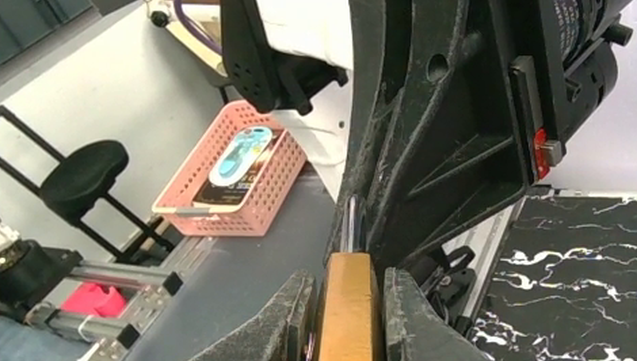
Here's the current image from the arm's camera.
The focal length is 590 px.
Could you estimate how far the spot at pixel (x=175, y=167) is from the camera? A rough figure will do. Roughly 284 centimeters from the viewpoint.
The spot at pixel (x=626, y=18) is how far from the camera? A rough figure will do. Maybe 63 centimeters.
Verify: the spot at pixel (x=550, y=217) has smaller depth from the camera than the spot at pixel (x=4, y=293). yes
